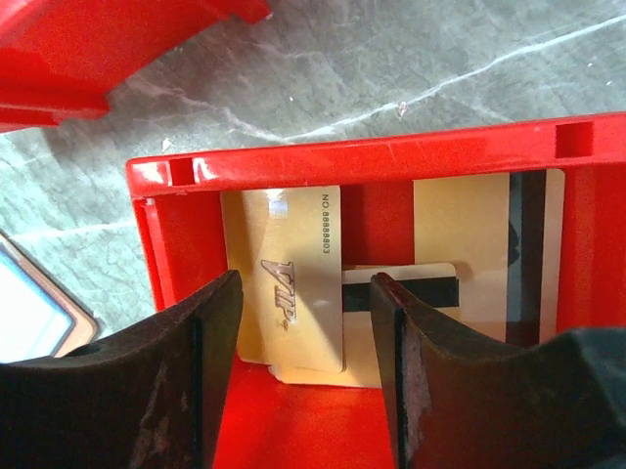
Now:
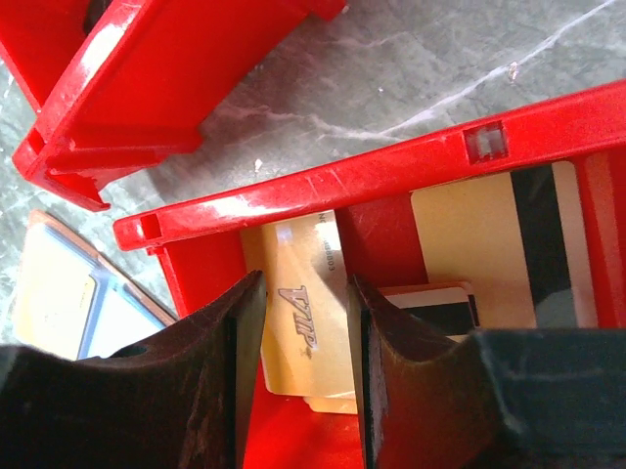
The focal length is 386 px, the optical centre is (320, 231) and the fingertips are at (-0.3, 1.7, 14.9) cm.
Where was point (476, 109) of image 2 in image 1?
[369, 134]
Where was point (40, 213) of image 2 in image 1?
out of view
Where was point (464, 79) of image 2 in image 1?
[362, 106]
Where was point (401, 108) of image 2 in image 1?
[307, 120]
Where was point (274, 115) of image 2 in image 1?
[188, 100]
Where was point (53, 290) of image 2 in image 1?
out of view
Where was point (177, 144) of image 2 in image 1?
[82, 107]
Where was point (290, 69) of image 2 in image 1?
[209, 60]
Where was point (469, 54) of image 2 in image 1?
[370, 85]
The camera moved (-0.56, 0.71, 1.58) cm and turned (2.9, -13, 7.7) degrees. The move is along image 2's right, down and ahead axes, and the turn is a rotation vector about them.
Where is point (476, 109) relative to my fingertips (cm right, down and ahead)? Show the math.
Match in image 1: (369, 134)
Lens distortion: small
Without the rotation = (369, 134) rotated by (-2.9, 13, -7.7) degrees = (448, 138)
Disparity in y = 138 - 109 = 29 px
Pixels from centre = 138 - 231 = -93 px
Depth = (focal length * move down - pixels from centre * move ahead) / disparity = (386 * 0.71 - (-93) * 1.58) / 29 = (274.06 - (-146.94)) / 29 = 421 / 29 = 14.5 cm
Right of the camera = (x - centre x) * depth / focal length = (476 - 320) * 14.5 / 386 = 5.9 cm
Down from the camera = (y - centre y) * depth / focal length = (109 - 231) * 14.5 / 386 = -4.6 cm
Offset = (right, down, depth) - fingertips = (5.9, -4.6, 14.5) - (-0.3, 1.7, 14.9) = (6.2, -6.3, -0.4) cm
Between the fingers? no
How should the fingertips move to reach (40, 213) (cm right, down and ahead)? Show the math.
Match in image 1: out of view, so can't triangulate
Depth ≈ 25.1 cm
Right of the camera ≈ -18.5 cm
Down from the camera ≈ -1.2 cm
Offset = (right, down, depth) - fingertips = (-18.5, -1.2, 25.1) - (-0.3, 1.7, 14.9) = (-18.2, -2.9, 10.2) cm
Between the fingers? no
